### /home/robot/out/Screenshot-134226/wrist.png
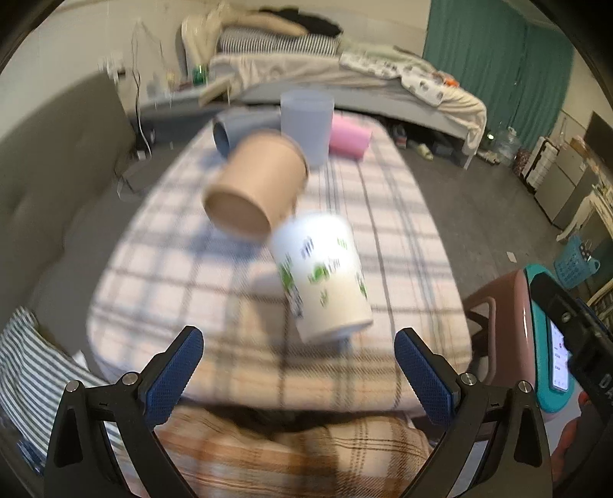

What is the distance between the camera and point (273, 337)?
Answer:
18.2 cm
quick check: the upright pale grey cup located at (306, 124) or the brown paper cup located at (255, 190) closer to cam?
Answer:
The brown paper cup
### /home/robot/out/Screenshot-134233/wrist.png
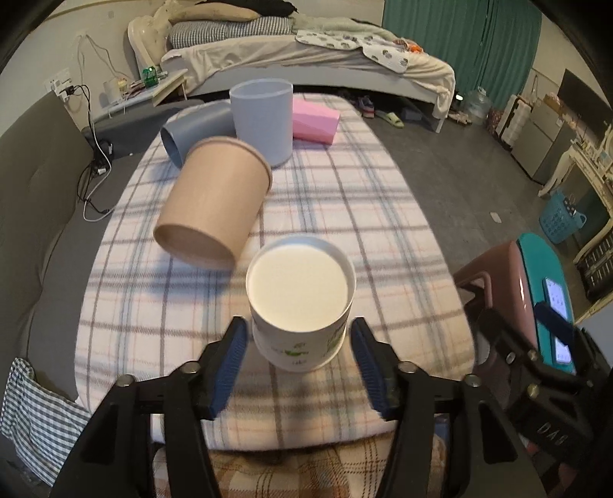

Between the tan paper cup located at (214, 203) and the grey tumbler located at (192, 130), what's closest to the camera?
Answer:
The tan paper cup
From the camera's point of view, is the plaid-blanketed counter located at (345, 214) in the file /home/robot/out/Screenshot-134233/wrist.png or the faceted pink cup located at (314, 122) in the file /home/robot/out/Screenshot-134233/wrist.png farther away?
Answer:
The faceted pink cup
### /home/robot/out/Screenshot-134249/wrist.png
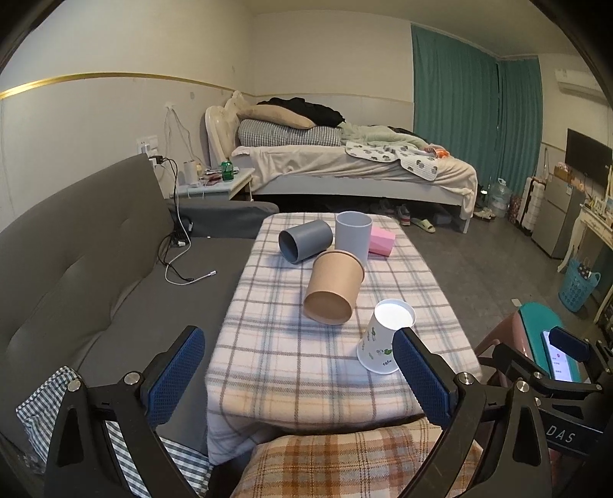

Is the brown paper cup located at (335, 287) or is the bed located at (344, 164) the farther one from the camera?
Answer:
The bed
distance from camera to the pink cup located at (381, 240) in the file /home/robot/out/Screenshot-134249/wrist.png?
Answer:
48.4 cm
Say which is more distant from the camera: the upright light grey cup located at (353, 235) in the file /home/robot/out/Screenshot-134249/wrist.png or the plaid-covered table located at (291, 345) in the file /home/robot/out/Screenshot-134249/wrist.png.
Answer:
The upright light grey cup
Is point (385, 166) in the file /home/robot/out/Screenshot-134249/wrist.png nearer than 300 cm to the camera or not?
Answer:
Yes
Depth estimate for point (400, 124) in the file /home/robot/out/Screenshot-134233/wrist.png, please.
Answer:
136.8 cm
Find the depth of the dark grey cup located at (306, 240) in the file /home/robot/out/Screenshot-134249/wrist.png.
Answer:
46.7 cm
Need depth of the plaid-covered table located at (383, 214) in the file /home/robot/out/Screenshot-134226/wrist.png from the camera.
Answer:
27.3 cm
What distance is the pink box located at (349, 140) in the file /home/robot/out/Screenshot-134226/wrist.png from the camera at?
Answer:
32.5 cm
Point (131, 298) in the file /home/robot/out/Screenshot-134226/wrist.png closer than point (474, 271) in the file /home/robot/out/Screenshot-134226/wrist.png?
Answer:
Yes
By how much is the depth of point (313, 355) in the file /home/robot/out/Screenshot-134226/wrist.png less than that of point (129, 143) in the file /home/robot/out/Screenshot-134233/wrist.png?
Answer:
46.8 cm
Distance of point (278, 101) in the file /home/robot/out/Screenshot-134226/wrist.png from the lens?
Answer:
126.7 cm
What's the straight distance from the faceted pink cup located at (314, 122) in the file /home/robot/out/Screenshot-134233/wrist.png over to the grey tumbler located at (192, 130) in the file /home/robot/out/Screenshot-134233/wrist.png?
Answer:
16.2 cm
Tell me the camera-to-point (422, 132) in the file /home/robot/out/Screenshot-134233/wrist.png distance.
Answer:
139.0 cm
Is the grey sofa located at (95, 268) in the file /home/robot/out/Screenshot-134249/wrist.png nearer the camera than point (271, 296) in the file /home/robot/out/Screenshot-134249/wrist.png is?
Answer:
No
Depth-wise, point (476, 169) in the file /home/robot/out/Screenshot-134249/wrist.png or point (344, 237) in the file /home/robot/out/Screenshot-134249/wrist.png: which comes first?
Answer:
Point (344, 237) in the file /home/robot/out/Screenshot-134249/wrist.png
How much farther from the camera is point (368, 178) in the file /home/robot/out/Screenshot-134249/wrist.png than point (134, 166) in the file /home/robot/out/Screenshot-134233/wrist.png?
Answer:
93.7 cm
